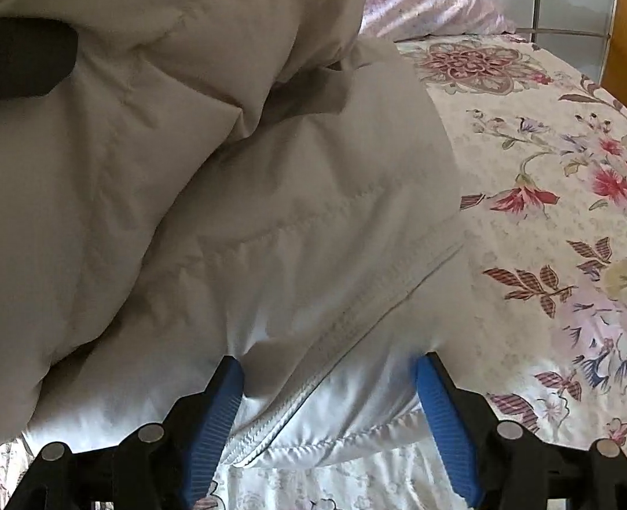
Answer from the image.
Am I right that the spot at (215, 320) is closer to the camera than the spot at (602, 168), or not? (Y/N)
Y

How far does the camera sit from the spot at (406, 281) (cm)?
around 11.4 cm

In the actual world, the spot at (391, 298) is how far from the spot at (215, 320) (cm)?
around 5.9 cm

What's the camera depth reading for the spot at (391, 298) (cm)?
around 11.3 cm

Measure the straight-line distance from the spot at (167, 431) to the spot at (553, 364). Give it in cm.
around 16.8 cm

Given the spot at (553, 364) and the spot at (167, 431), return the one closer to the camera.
the spot at (167, 431)

